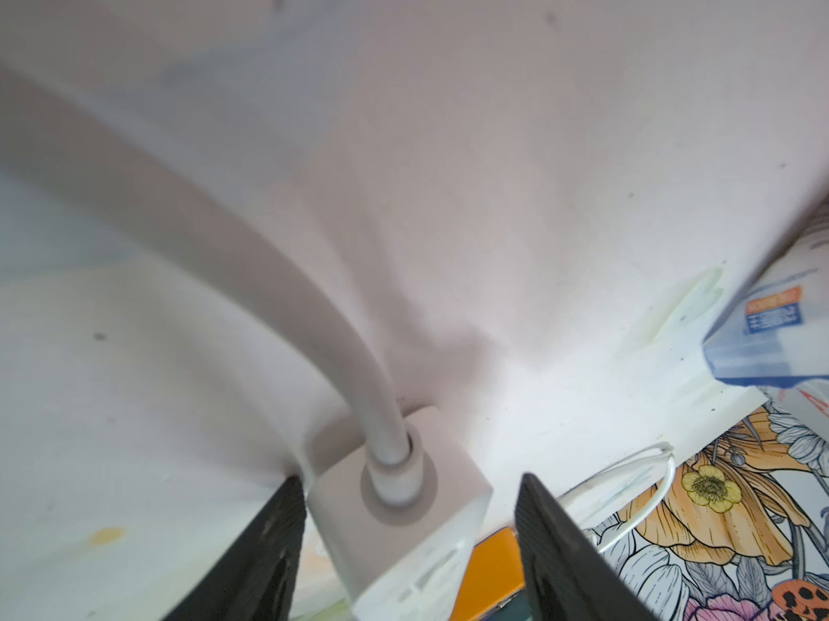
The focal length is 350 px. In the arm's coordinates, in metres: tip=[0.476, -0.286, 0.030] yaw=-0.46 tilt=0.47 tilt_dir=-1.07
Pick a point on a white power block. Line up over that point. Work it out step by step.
White power block: at (398, 552)
Spot straight below the gripper: (414, 497)
Error right in the image ≈ -0.009 m
Error up in the image ≈ 0.018 m (as if seen from straight overhead; perspective puts the point's pixel below the landing spot)
Image right, in the arm's axes = (cos(yaw), sin(yaw)) = (cos(-0.46), sin(-0.46)) = (0.896, -0.444)
Image up, in the arm's axes = (-sin(yaw), cos(yaw)) = (0.444, 0.896)
Move = error right * image right + error up * image up = -0.009 * (0.896, -0.444) + 0.018 * (0.444, 0.896) = (0.000, 0.020) m
Goal = tip + move = (0.476, -0.286) + (0.000, 0.020) = (0.476, -0.266) m
Length of the move = sqrt(0.000^2 + 0.020^2) = 0.02000 m
Already lined up (within 0.02 m)? 0.02000 >= 0.02, so no
